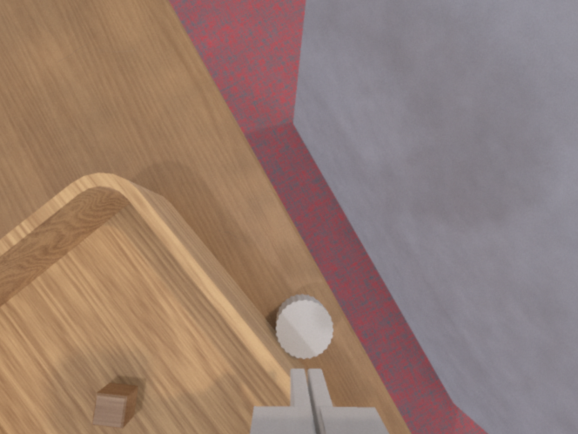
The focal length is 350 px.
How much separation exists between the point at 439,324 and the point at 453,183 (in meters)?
0.448

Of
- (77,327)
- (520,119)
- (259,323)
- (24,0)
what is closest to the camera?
(259,323)

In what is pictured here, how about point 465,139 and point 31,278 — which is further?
point 465,139

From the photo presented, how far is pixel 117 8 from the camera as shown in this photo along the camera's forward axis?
24.2 centimetres

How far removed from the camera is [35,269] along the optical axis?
0.688ft

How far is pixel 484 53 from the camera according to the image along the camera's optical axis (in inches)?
11.51

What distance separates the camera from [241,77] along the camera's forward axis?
3.577ft

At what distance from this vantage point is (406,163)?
1.710 feet

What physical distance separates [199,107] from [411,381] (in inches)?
40.83

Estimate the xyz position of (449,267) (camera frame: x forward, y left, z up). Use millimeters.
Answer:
(566, -254, -80)

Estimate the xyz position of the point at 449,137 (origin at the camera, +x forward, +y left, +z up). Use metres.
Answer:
(0.392, -0.176, 0.087)

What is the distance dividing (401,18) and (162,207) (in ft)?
1.047

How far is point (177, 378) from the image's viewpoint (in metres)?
0.217

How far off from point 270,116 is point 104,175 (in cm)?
95.1

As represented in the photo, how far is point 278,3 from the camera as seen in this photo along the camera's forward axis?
111.6 cm

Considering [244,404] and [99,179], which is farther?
[244,404]

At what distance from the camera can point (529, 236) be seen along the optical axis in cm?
35.5

